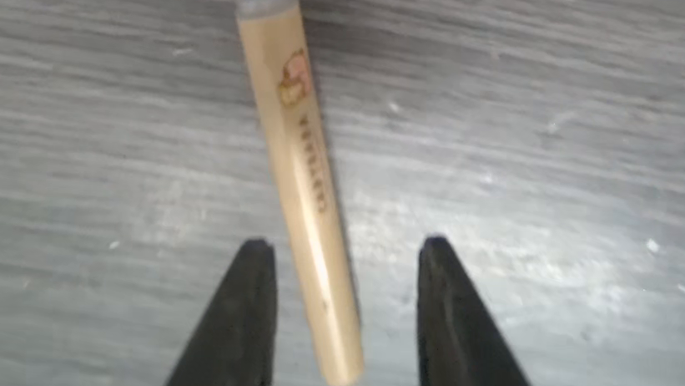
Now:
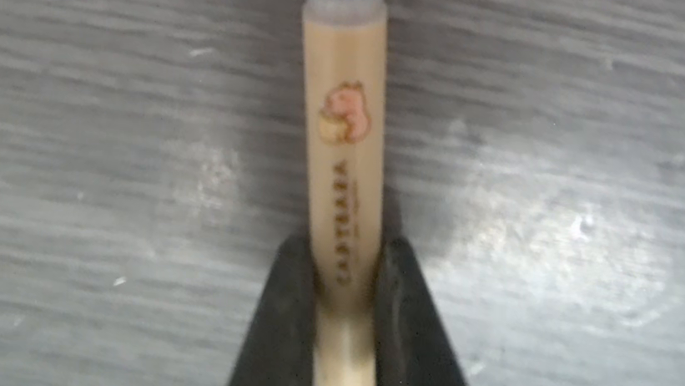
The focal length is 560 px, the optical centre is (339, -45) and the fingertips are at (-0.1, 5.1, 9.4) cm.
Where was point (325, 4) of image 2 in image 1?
[249, 4]
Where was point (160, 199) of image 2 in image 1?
[149, 173]
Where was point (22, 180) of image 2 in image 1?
[35, 160]
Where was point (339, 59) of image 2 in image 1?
[265, 47]
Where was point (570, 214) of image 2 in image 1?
[474, 175]
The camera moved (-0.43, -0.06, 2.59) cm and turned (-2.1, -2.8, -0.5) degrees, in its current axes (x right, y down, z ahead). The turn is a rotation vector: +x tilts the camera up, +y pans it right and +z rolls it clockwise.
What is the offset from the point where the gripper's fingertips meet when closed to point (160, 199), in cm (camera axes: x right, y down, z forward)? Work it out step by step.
Match in image 1: (149, 173)
Lens distortion: small
Without the rotation = (149, 173) rotated by (2.1, 2.8, 0.5) degrees = (180, 145)
Shift in y = 145 − 199 = -54 px
Pixels from centre = 145 − (-45) = 190 px
Depth = (focal length × move down − pixels from centre × move ahead) ÷ shift = (560 × (-0.06) − 190 × 2.59) ÷ (-54) = (-33.6 − 492.1) ÷ (-54) = -525.7 ÷ (-54) = 9.7 cm
Right of the camera ≈ -3.1 cm
Down from the camera ≈ 4.0 cm
Offset = (right, down, depth) − fingertips = (-3.1, 4.0, 9.7) − (-0.1, 5.1, 9.4) = (-3.0, -1.1, 0.3) cm
Between the fingers? maybe
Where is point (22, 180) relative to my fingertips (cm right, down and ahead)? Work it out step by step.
Match in image 1: (35, 160)
Lens distortion: small
Without the rotation = (35, 160) rotated by (2.1, 2.8, 0.5) degrees = (71, 130)
Shift in y = 130 − 180 = -50 px
Pixels from centre = 130 − (-45) = 175 px
Depth = (focal length × move down − pixels from centre × move ahead) ÷ shift = (560 × (-0.06) − 175 × 2.59) ÷ (-50) = (-33.6 − 453.25) ÷ (-50) = -486.85 ÷ (-50) = 9.7 cm
Right of the camera ≈ -5.5 cm
Down from the camera ≈ 3.7 cm
Offset = (right, down, depth) − fingertips = (-5.5, 3.7, 9.7) − (-0.1, 5.1, 9.4) = (-5.4, -1.4, 0.3) cm
Between the fingers? no
